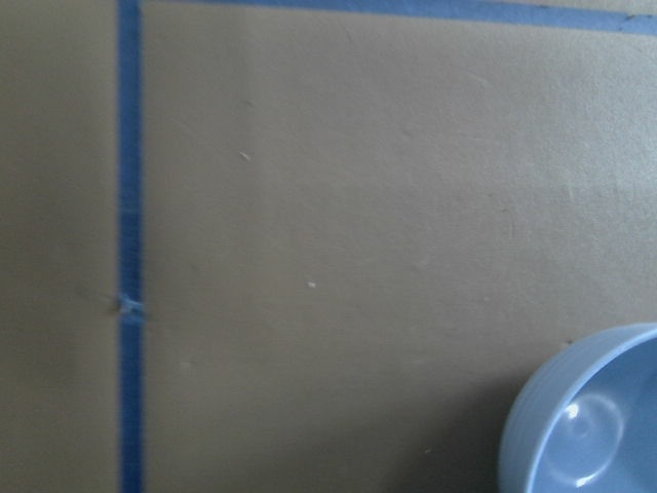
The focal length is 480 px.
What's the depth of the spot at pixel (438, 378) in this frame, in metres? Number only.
0.224
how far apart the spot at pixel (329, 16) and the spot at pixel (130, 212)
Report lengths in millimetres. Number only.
119
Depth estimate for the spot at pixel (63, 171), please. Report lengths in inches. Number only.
7.6
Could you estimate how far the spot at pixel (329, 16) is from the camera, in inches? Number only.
8.2
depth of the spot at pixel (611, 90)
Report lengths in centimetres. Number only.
23.2
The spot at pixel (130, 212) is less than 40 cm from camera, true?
yes
